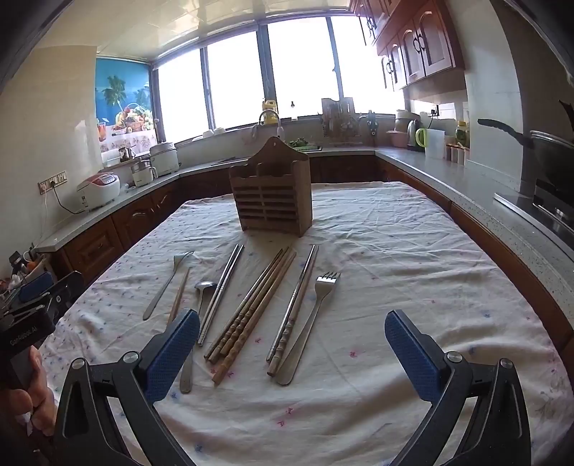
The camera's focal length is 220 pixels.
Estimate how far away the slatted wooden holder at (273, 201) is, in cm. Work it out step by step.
Physical size ~ 15.9 cm
Edges: (231, 189), (311, 185)
Size in pixels = sqrt((311 - 231)**2 + (189 - 185)**2) = 80 px
Depth = focal length * physical size / size in pixels = 220 * 15.9 / 80 = 43.7 cm
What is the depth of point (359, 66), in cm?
148.8
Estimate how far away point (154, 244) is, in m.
0.47
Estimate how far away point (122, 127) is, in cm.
141.6
